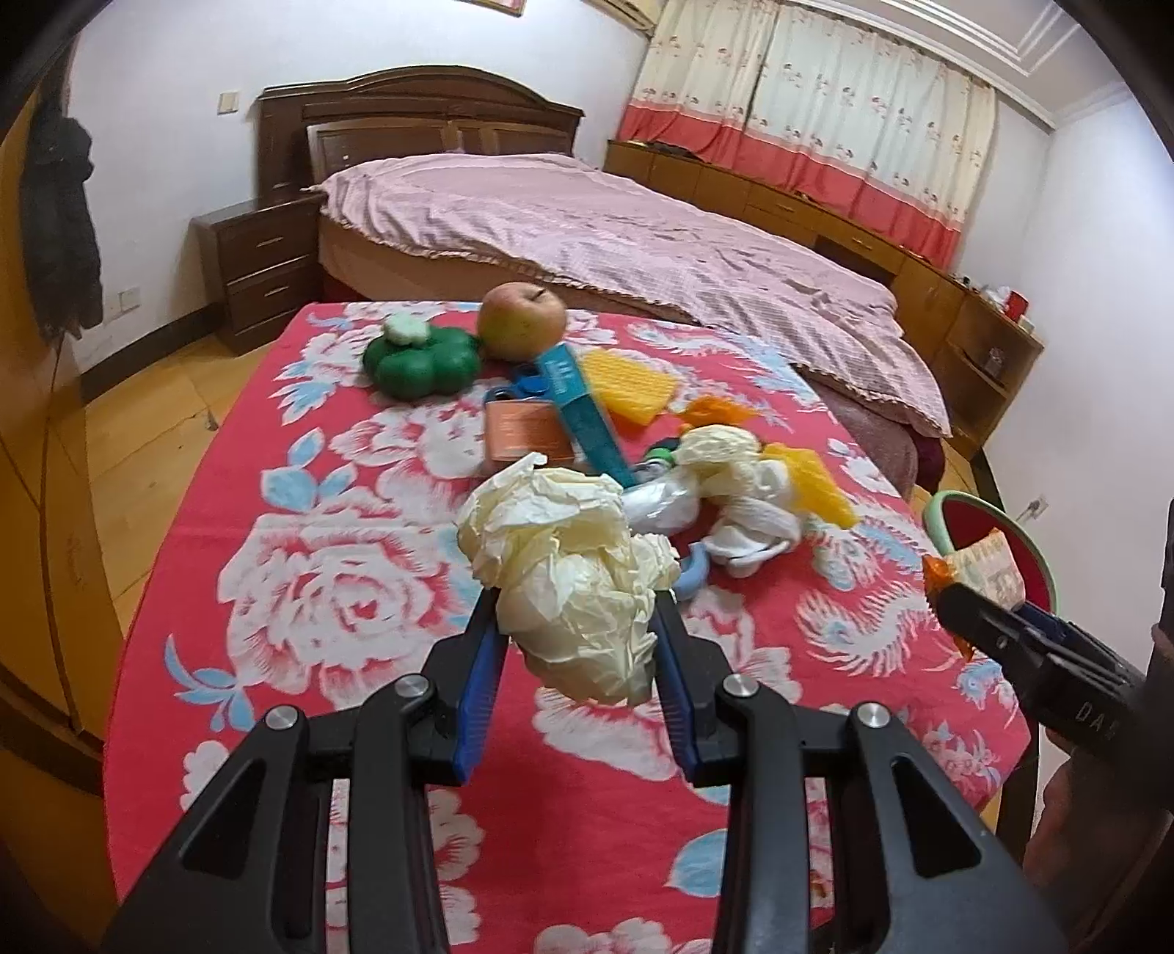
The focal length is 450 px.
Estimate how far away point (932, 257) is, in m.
2.071
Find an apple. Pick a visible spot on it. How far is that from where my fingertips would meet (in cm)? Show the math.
Where the fingertips would meet: at (580, 603), depth ≈ 13.1 cm
Apple: at (522, 320), depth ≈ 32.6 cm
Ahead = object depth - fingertip depth = 32.6 - 13.1 = 19.5 cm
Right of the fingertips ≈ -4.5 cm
Down from the fingertips ≈ -16.1 cm
Straight-line distance = √(ahead² + right² + down²) = √(19.5² + (-4.5)² + (-16.1)²) = 25.7 cm
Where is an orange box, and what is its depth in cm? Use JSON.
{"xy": [522, 434], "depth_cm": 23.3}
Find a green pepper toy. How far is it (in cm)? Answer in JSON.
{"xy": [421, 357], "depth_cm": 30.2}
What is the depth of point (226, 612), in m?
0.166
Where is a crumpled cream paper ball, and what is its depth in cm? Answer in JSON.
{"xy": [564, 566], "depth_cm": 10.2}
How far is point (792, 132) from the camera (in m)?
2.210
